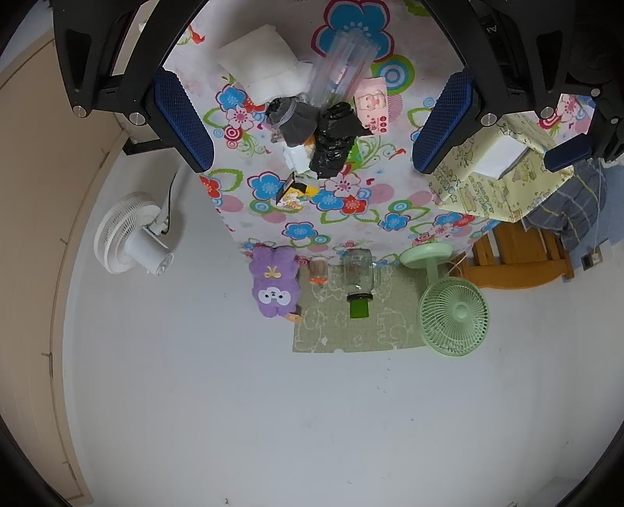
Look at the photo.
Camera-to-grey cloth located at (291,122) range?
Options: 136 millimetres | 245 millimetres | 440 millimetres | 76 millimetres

245 millimetres

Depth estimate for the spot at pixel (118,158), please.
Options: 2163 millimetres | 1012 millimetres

1012 millimetres

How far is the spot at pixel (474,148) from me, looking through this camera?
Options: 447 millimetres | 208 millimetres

208 millimetres

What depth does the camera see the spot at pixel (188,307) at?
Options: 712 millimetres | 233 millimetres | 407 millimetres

712 millimetres

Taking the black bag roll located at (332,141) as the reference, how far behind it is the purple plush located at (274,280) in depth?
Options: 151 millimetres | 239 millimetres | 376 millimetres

376 millimetres

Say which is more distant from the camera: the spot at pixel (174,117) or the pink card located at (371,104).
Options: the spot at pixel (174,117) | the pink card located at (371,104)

the pink card located at (371,104)

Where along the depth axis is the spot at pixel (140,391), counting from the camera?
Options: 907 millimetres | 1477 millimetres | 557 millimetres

557 millimetres

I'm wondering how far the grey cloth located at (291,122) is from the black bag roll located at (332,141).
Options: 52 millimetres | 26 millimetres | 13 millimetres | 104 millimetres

52 millimetres

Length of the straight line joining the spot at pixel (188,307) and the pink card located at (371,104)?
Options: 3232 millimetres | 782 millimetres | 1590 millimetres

782 millimetres

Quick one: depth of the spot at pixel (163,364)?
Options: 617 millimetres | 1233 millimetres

617 millimetres

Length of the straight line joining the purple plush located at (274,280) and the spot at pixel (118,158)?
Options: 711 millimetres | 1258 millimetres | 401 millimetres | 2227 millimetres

1258 millimetres

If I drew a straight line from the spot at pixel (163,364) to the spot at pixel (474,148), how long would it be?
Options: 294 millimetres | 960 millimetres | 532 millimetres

960 millimetres

